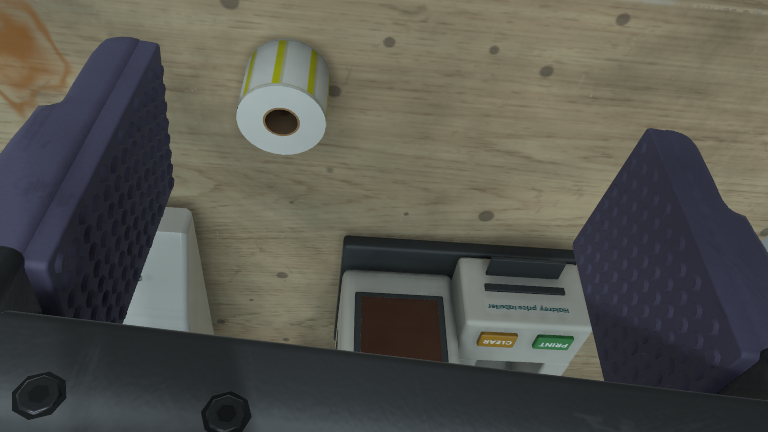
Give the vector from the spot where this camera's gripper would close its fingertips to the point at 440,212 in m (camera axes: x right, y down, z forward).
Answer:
(0.050, 0.009, 0.435)

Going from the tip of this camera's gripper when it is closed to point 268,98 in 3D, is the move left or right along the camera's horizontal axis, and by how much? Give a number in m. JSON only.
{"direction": "left", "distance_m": 0.078}

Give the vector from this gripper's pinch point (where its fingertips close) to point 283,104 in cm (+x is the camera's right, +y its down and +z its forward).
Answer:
(-6.9, -6.1, 27.1)

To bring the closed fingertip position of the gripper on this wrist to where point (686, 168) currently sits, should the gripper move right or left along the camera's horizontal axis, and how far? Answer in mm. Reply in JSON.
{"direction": "right", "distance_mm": 54}

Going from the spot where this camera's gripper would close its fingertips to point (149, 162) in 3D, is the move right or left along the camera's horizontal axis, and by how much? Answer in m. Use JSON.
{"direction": "left", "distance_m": 0.046}

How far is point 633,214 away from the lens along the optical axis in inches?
4.84

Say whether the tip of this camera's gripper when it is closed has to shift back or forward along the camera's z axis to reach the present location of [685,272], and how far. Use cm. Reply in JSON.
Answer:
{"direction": "back", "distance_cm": 2.7}

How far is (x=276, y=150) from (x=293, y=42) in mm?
76

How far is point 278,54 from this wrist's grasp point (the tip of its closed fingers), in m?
0.307

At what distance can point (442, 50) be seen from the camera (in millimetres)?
435

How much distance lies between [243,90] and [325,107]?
2.18 inches

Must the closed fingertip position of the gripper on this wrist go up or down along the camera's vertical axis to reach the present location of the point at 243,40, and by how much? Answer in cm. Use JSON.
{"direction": "up", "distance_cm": 11.0}

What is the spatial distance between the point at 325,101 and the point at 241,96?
0.184 ft

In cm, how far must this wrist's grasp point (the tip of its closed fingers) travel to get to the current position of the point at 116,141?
5.7

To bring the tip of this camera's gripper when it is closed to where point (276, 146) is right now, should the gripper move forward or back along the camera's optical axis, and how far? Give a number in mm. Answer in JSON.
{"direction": "forward", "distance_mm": 299}

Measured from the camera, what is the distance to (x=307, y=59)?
419 millimetres

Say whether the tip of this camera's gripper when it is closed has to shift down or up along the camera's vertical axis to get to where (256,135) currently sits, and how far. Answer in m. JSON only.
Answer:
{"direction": "up", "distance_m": 0.043}

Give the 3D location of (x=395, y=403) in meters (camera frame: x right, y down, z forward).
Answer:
(0.001, 0.020, 0.065)

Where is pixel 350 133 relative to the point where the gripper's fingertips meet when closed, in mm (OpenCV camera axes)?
(-30, -54, 362)

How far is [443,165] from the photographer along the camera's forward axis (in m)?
0.521
